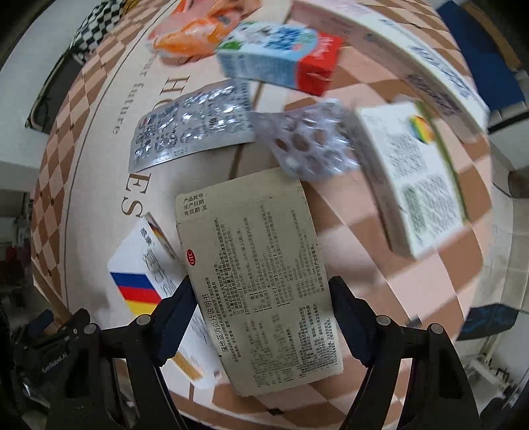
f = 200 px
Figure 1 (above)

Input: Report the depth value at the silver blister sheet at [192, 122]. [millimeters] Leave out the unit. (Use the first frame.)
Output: 152
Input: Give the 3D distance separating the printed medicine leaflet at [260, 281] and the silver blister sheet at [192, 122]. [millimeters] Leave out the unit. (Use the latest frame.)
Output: 140
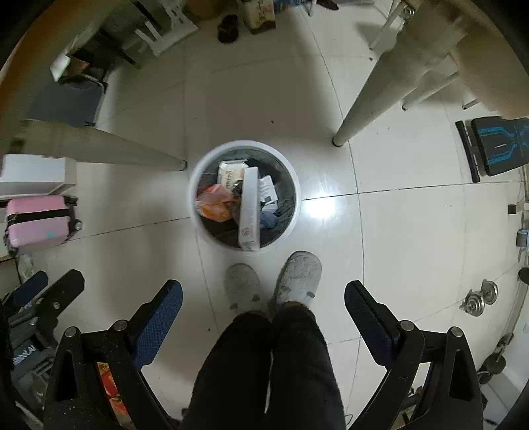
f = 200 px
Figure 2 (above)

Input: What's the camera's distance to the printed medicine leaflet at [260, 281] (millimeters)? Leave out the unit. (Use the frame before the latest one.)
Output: 98
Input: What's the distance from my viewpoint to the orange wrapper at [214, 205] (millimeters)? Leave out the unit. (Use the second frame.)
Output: 442
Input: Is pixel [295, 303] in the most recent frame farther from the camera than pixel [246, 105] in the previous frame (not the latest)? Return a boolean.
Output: True
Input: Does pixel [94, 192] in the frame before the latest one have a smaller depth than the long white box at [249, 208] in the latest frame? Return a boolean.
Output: True
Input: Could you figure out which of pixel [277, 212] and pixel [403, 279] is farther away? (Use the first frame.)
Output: pixel [403, 279]
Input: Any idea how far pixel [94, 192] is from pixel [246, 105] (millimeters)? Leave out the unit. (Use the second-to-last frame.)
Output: 192
